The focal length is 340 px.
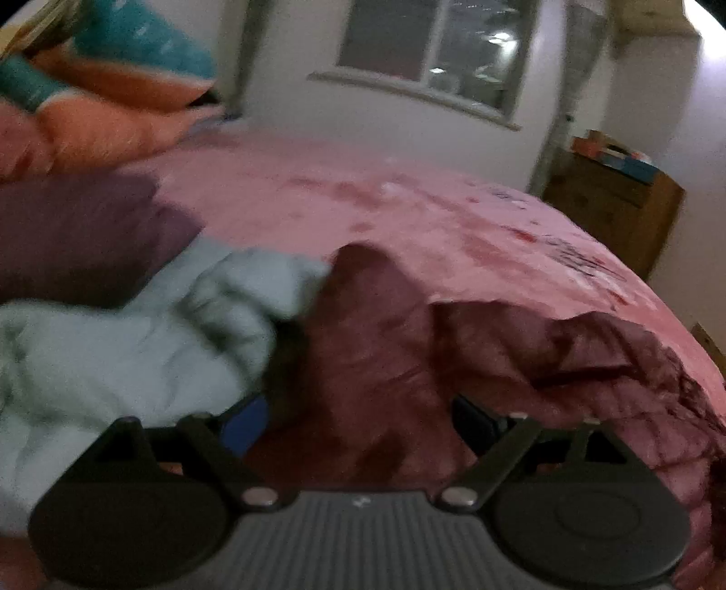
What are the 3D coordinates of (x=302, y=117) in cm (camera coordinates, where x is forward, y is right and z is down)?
(204.6, -42.7, -142.4)

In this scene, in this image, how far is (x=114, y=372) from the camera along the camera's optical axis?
153 mm

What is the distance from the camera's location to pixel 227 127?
143.7 cm

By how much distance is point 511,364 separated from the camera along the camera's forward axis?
0.240 m

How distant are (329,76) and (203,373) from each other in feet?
7.896

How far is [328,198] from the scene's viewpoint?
2.030 feet

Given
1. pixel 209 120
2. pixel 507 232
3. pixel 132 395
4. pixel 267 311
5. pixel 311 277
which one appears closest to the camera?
pixel 132 395

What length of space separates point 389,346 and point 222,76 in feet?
8.305

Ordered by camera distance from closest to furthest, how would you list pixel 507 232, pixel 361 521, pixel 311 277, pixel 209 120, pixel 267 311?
pixel 361 521 → pixel 267 311 → pixel 311 277 → pixel 507 232 → pixel 209 120

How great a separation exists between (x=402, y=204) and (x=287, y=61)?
6.625ft

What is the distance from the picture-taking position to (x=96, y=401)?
13.6 cm

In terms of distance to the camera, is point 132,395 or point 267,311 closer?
point 132,395

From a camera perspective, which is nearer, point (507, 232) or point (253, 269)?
point (253, 269)

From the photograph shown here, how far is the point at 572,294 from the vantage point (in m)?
0.505

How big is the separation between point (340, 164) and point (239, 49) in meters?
1.767

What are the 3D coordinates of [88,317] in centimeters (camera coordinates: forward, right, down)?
(16.6, -17.9, -0.2)

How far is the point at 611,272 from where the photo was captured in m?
0.706

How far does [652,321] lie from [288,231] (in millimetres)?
729

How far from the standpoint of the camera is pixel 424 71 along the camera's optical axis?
6.341 feet

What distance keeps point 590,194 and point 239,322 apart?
2.297m

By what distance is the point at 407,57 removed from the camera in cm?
187.3

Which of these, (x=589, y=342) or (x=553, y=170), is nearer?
(x=589, y=342)

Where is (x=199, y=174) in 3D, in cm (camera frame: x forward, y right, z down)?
(62.9, -35.7, -32.1)
